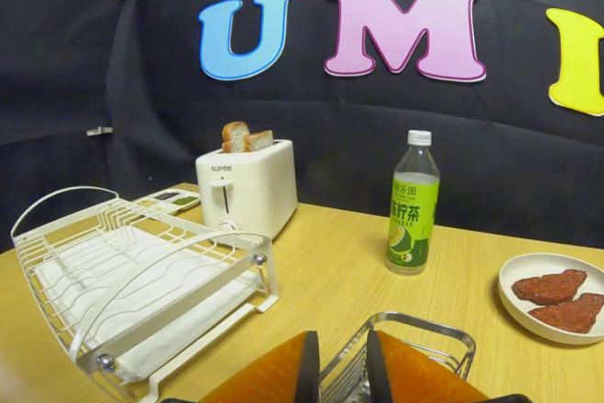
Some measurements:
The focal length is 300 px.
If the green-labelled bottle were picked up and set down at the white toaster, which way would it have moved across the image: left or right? left
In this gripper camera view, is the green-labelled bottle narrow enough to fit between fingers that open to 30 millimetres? no
